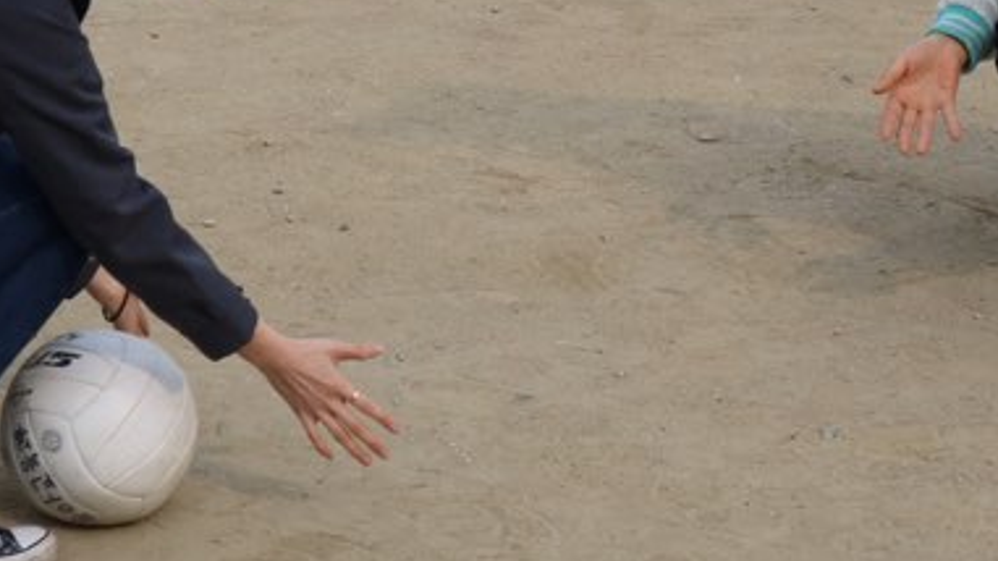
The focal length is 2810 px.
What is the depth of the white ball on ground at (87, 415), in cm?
322.5
